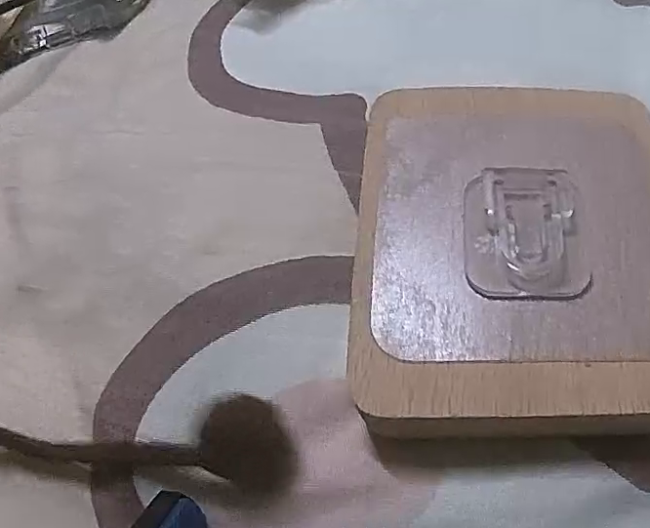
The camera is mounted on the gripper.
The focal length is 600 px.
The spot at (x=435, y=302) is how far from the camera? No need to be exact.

10 centimetres

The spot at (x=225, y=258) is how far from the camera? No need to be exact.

13 centimetres

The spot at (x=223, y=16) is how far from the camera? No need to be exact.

20 centimetres

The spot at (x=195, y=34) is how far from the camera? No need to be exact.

20 centimetres

